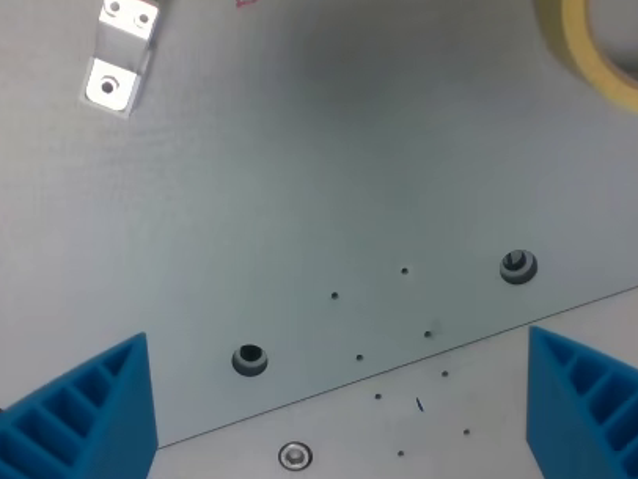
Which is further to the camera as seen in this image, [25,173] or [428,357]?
[428,357]

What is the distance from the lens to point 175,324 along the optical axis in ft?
1.51

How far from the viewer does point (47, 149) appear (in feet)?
1.42

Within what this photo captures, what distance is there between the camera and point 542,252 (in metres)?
0.45

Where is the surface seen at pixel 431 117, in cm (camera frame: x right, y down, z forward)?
(5.0, -5.5, 42.9)

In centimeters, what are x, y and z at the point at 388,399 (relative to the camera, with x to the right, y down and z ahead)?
(3.5, 8.1, 47.4)

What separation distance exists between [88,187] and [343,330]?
0.14 metres

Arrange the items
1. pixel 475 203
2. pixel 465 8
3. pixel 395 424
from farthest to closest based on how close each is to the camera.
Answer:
pixel 395 424 > pixel 475 203 > pixel 465 8

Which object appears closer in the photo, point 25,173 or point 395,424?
point 25,173

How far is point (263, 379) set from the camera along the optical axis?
0.47 meters

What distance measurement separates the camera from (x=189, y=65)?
1.376 feet

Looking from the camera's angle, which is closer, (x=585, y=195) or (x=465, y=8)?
(x=465, y=8)

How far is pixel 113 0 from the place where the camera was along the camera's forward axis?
382 millimetres

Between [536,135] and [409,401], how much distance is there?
0.476ft

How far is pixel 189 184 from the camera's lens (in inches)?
17.22

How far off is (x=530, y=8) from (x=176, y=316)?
21.4 cm

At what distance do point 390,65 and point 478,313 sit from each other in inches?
5.03

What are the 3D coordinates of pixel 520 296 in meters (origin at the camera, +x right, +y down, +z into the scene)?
(0.098, 0.027, 0.458)

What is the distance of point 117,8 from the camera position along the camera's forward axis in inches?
15.08

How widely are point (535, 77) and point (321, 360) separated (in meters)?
0.17

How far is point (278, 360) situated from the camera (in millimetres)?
467

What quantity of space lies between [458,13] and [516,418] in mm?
202

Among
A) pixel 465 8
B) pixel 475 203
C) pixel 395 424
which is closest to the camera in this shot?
pixel 465 8
